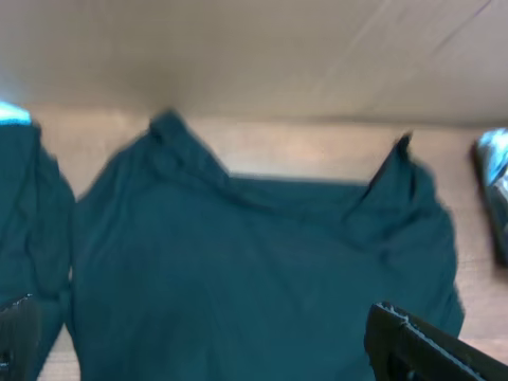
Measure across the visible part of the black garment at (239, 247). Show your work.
True size ≈ 60.2 cm
Edges: (74, 247), (453, 247)
Size in pixels = 453 - 74 = 379 px
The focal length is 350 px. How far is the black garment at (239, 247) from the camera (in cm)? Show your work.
Distance from the camera = focal length × true size / size in pixels = 350 × 60.2 / 379 = 55.6 cm
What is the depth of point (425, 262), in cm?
55.1
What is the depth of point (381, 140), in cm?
64.0
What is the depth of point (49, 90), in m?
0.517
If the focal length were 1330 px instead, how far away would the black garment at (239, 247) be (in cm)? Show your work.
Distance from the camera = focal length × true size / size in pixels = 1330 × 60.2 / 379 = 211.3 cm
